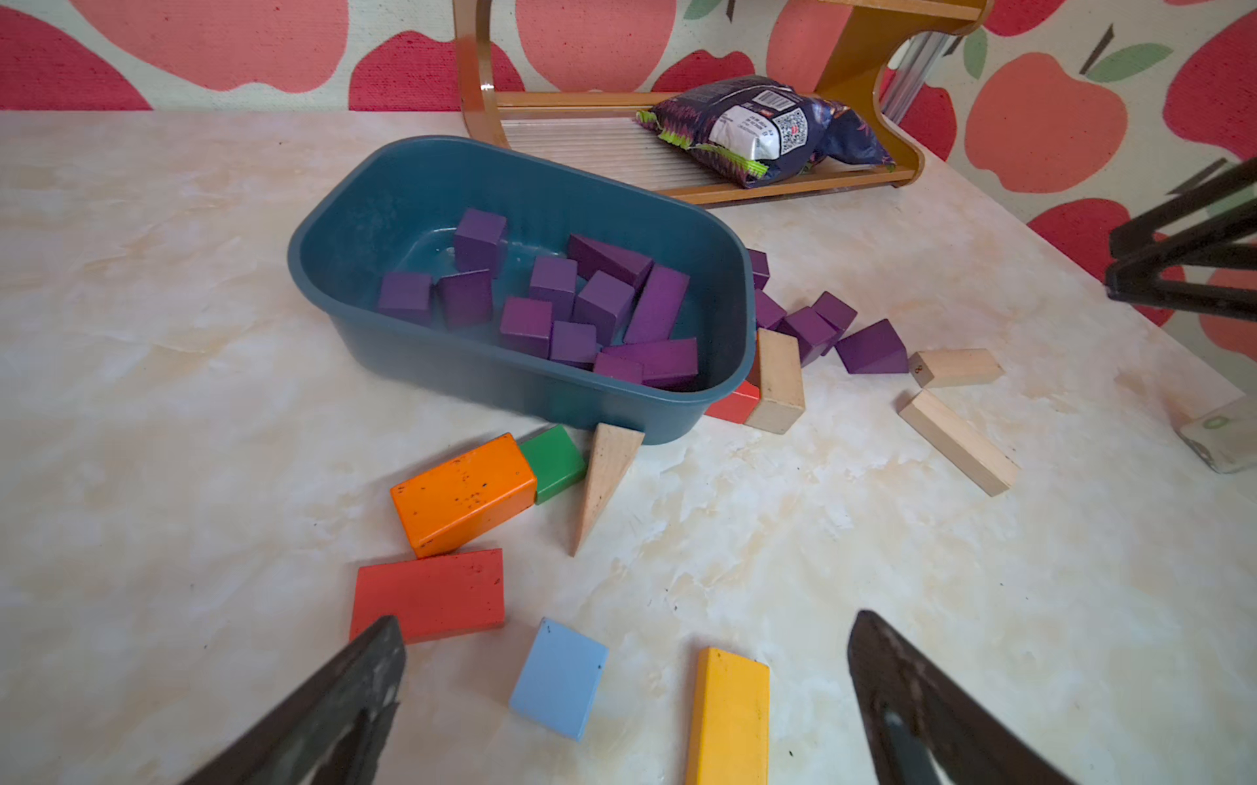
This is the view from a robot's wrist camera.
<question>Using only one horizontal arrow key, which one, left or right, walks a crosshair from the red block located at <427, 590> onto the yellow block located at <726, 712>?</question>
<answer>right</answer>
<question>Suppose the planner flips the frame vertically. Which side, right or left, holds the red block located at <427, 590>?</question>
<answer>left</answer>
